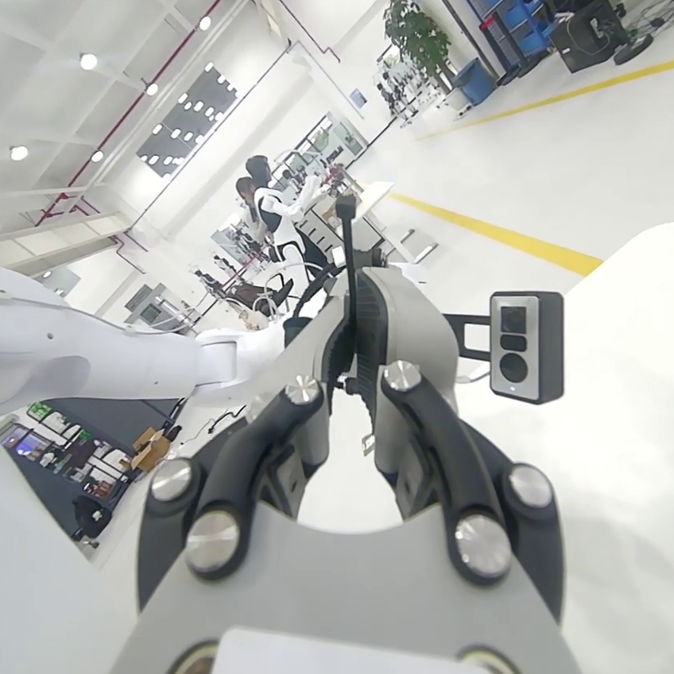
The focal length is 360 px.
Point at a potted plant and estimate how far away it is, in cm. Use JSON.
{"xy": [420, 40], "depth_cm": 471.9}
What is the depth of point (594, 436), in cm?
43.4
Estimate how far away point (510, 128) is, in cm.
352.2
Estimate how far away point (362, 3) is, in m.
5.928
